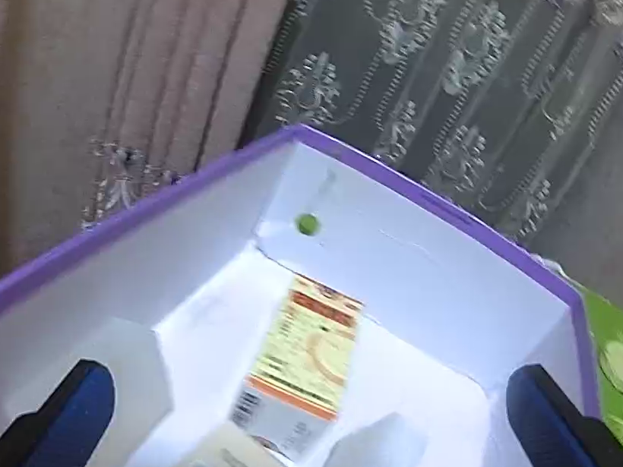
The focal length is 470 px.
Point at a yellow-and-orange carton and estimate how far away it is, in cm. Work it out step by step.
Location: (308, 361)
Edges: (259, 352), (343, 391)
Size in pixels = sqrt((343 - 259)^2 + (391 - 352)^2) = 93 px
Actual size ≈ 5.0 cm
Distance from the camera = focal length * actual size / size in pixels = 470 * 5.0 / 93 = 25.3 cm
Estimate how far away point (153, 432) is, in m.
0.228
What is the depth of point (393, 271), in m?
0.350
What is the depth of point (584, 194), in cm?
82.1
